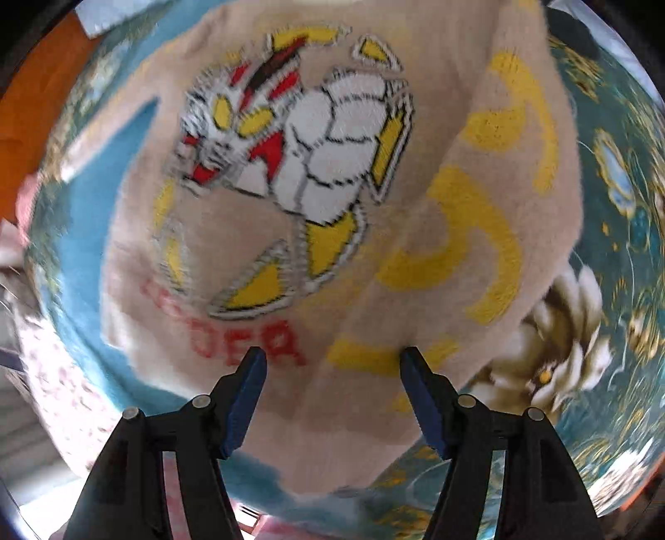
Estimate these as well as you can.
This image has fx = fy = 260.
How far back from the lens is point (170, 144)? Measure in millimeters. Point (170, 144) sits about 122 mm away.
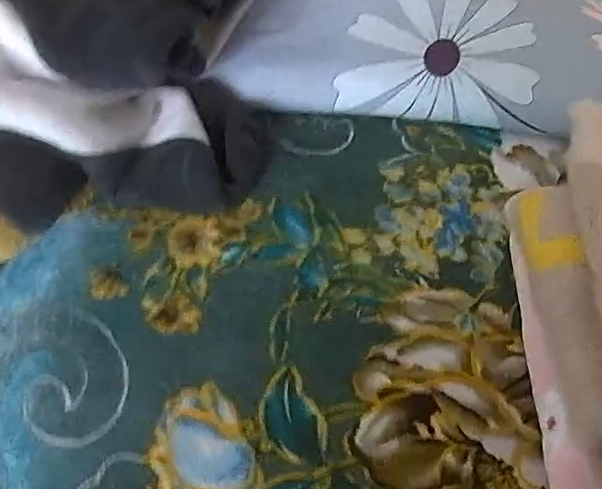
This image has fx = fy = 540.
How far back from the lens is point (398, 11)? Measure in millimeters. Point (398, 11) sits about 455 mm away.
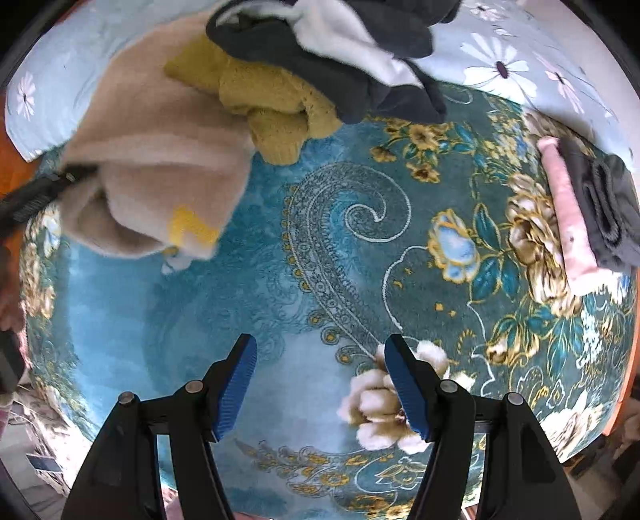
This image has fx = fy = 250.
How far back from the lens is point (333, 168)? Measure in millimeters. Point (333, 168) sits about 263 mm away.
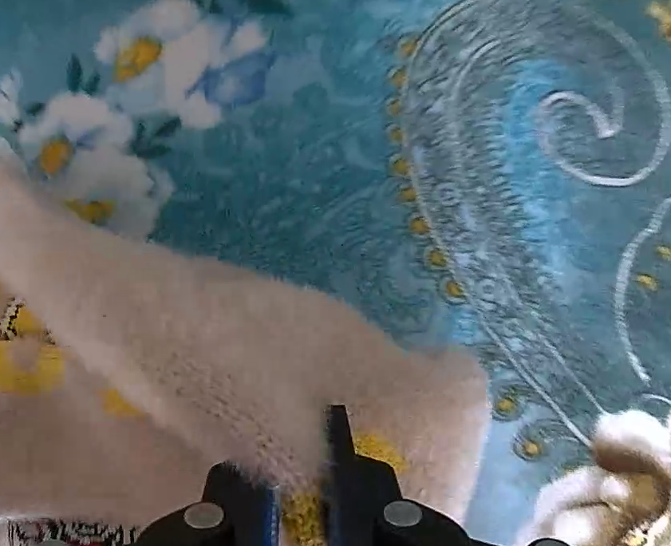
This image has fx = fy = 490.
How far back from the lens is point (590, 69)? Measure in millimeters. Point (590, 69) sits about 192 mm away.
